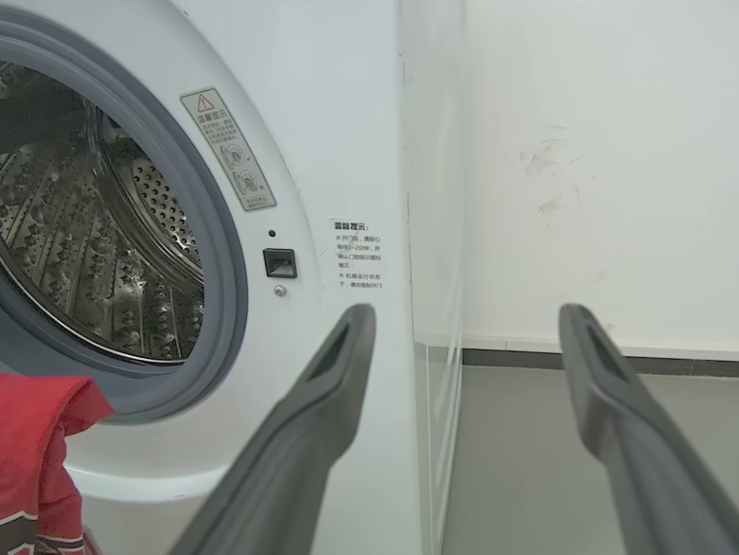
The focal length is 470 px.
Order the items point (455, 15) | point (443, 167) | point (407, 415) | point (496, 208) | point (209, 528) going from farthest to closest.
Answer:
1. point (496, 208)
2. point (455, 15)
3. point (443, 167)
4. point (407, 415)
5. point (209, 528)

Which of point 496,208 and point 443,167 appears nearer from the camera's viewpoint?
point 443,167

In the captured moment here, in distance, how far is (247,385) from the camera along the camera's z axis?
0.421 meters

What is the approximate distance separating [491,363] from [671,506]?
101.1 cm

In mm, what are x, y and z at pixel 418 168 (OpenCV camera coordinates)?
(35, -77, 329)

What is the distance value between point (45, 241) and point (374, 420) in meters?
0.580

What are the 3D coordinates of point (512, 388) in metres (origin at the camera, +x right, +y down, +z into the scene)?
(0.300, 0.236, 0.949)

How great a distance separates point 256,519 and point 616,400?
6.0 cm

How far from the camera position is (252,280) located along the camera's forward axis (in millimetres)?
374

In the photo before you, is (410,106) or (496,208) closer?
(410,106)

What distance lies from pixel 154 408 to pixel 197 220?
0.198 m

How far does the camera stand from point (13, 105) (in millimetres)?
636

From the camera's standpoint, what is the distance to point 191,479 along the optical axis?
48.0 centimetres

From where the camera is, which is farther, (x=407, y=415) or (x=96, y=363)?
(x=96, y=363)

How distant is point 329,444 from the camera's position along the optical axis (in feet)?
0.275

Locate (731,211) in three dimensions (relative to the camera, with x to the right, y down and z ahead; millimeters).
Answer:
(674, -127, 766)

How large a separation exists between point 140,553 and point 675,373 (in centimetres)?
98.2

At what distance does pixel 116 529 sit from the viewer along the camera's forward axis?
1.710 feet

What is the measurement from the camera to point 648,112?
0.752 metres

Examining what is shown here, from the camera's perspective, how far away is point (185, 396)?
44.0 cm

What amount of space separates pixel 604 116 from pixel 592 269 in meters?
0.292

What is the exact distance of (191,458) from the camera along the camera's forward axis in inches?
18.77

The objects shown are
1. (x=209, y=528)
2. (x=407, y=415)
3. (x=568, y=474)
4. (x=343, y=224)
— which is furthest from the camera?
(x=568, y=474)
